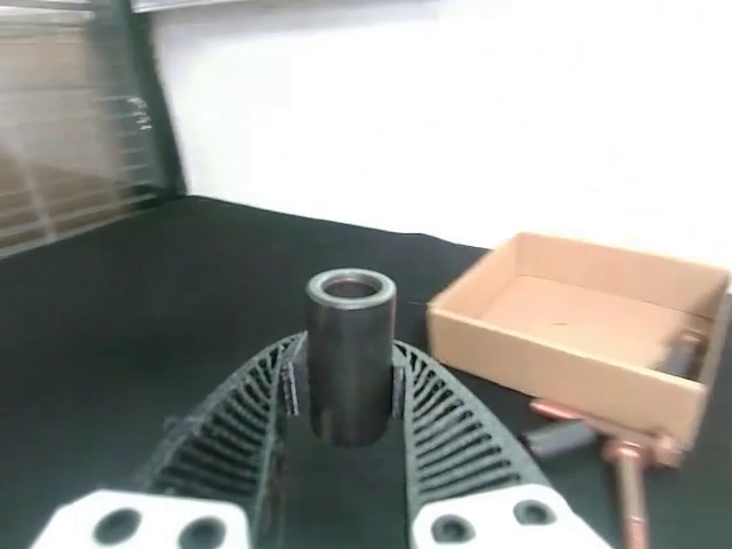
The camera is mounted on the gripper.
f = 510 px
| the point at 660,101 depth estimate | 0.38 m |
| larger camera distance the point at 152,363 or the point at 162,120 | The point at 162,120 |
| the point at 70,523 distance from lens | 0.07 m |
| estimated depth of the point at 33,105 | 0.58 m |
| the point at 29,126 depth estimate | 0.58 m |
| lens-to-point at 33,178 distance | 0.60 m |
